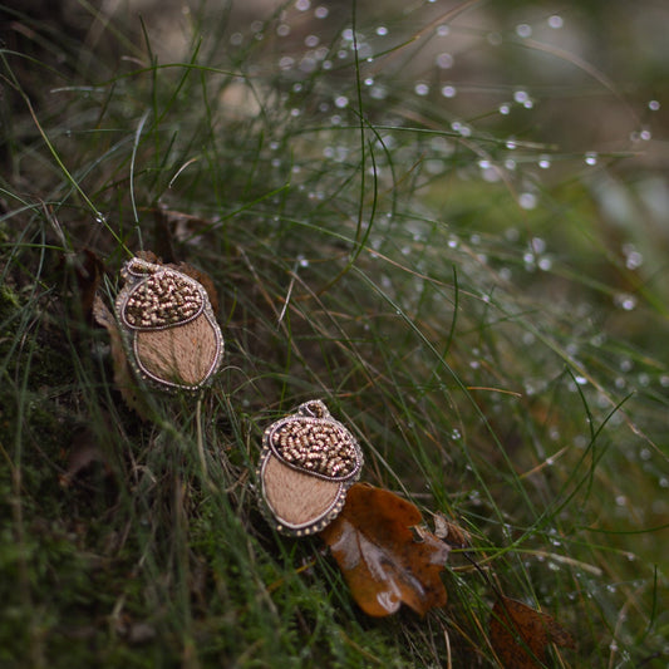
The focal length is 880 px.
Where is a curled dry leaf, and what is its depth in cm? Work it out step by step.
Pixel: (387, 552)
Edge pixels: (348, 493), (427, 610)
Size in pixels = √((427 - 348)² + (610 - 493)²) = 141 px
Actual size ≈ 4.1 cm
Distance = focal length × actual size / size in pixels = 880 × 4.1 / 141 = 25.6 cm
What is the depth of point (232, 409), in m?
0.275
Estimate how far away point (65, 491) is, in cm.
24.0
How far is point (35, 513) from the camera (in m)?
0.232
